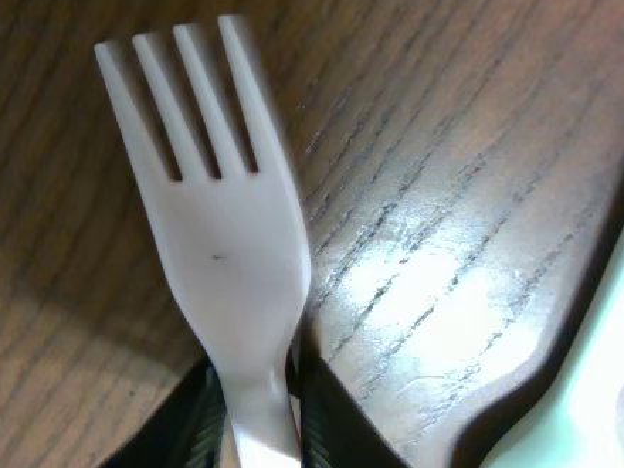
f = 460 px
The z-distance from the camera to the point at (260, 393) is 9.1 cm.
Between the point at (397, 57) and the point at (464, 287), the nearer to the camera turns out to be the point at (397, 57).
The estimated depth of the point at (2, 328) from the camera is 8.5 cm.
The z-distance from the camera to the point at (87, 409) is 9.6 cm.
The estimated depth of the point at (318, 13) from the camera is 6.6 cm.
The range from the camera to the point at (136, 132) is 7.0 cm.
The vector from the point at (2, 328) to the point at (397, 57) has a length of 8.8 cm.
